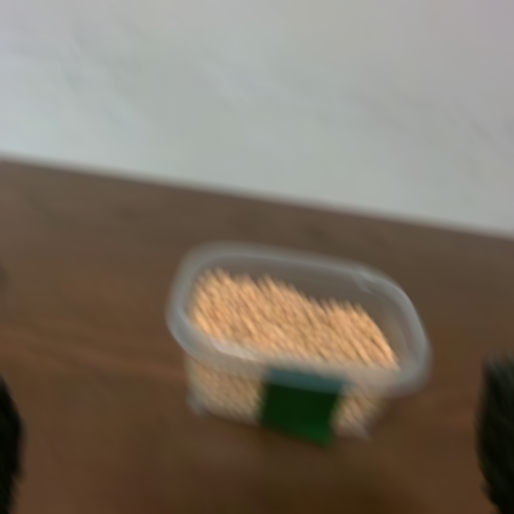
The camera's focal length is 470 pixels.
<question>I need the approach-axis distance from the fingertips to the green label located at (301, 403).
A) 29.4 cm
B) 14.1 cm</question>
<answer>B)</answer>
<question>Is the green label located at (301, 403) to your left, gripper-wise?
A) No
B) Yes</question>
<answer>A)</answer>
